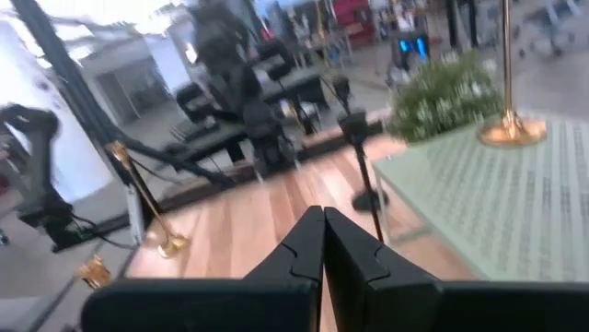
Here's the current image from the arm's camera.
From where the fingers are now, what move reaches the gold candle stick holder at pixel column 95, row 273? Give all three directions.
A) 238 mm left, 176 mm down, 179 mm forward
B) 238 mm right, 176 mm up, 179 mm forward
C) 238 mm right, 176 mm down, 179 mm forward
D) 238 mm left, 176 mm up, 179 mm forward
A

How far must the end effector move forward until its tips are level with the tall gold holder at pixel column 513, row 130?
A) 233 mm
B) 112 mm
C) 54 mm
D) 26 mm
A

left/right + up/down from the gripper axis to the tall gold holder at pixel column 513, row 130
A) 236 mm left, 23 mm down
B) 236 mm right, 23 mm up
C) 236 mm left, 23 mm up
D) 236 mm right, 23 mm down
D

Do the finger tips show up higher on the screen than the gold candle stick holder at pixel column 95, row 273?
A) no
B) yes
B

